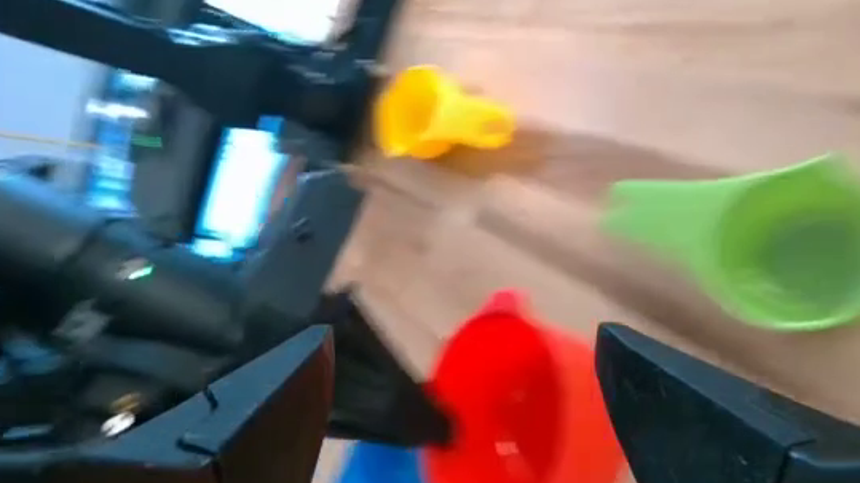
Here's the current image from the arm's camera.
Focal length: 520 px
> Estimate the gripper-frame move that brings the fingertips to the red cup at [524, 472].
Right 3 cm, down 10 cm, forward 7 cm.
> Fingertips to the green cup at [788, 238]: how far?
20 cm.
